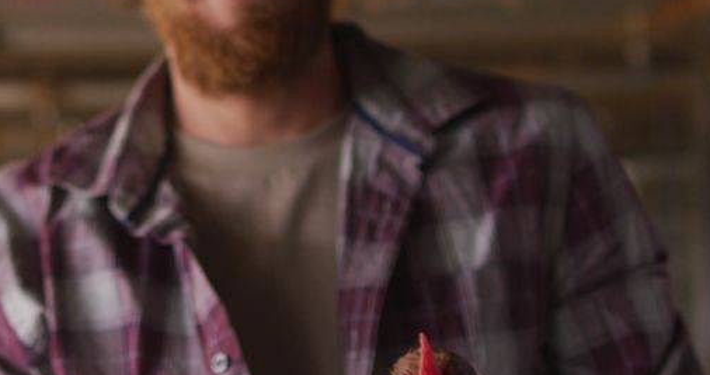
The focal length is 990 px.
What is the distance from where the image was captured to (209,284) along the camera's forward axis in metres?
1.31

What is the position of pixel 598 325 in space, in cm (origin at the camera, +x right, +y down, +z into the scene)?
(32, 18, 139)

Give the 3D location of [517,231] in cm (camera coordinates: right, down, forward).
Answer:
(21, 6, 137)

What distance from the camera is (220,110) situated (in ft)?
4.84

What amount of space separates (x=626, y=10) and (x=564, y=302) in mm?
4455

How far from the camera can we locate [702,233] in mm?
5163

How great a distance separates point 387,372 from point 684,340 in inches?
16.1

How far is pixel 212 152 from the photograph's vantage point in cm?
148

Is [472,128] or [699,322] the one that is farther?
[699,322]

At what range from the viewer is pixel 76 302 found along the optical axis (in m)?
1.36

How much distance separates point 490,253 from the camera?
1.36m

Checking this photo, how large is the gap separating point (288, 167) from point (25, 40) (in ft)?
16.3

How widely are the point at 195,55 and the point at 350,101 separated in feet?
0.84

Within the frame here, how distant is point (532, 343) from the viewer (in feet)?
4.50

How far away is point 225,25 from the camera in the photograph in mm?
1370

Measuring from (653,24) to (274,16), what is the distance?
4390 mm

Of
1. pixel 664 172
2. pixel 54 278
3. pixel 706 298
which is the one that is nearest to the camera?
pixel 54 278

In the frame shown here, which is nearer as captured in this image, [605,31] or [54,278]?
[54,278]

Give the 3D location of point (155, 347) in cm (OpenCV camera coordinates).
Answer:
(-27, 22, 134)

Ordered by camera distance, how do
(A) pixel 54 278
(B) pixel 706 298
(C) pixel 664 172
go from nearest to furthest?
(A) pixel 54 278, (B) pixel 706 298, (C) pixel 664 172

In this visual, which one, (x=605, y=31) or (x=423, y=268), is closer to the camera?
(x=423, y=268)

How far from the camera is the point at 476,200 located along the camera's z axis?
1.39 m

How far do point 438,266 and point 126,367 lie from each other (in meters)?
0.45
